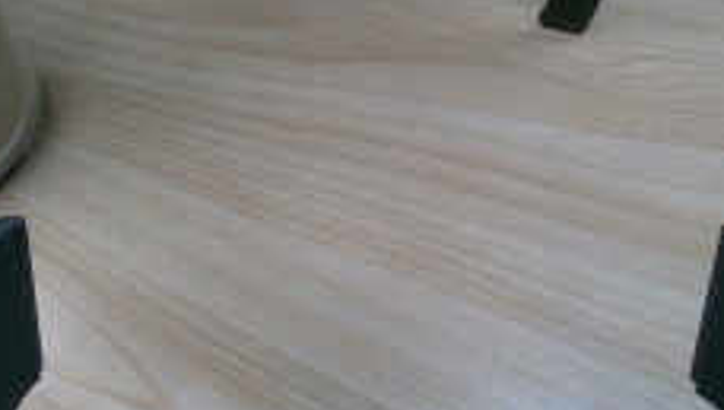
<question>how far away is point (401,402) from the camera in this shot
Roughly is fine. Say it as you would aloud.</question>
<answer>Eleven centimetres</answer>
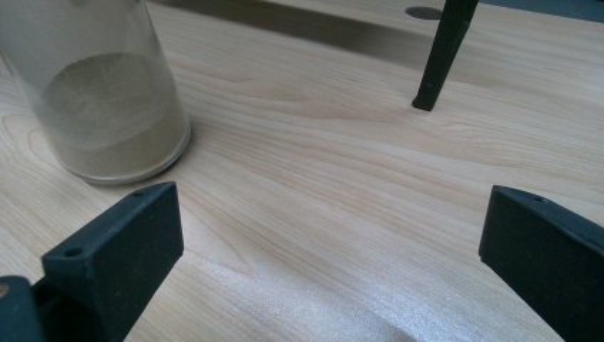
<question>how far away is point (110,43) from the camera in this shot
Roughly is fine. Say it as you would aloud.</question>
<answer>Ten centimetres</answer>
